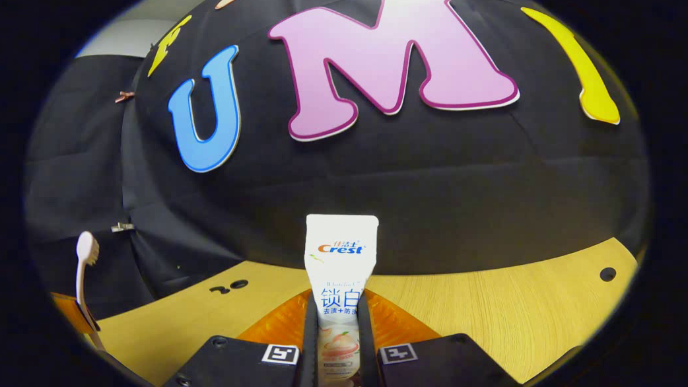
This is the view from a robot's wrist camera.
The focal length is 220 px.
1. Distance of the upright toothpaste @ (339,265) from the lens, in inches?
~4.8 inches.
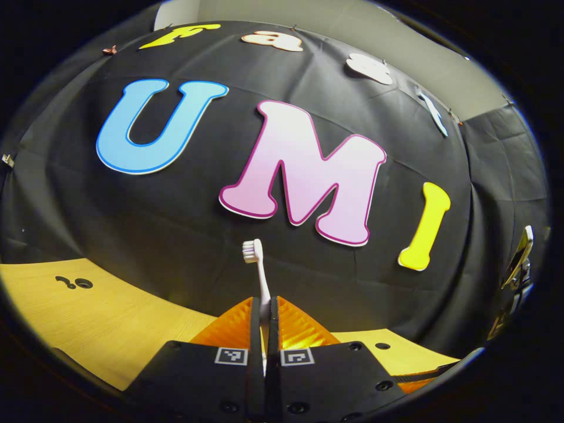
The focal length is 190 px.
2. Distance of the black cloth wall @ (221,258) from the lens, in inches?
~14.8 inches.
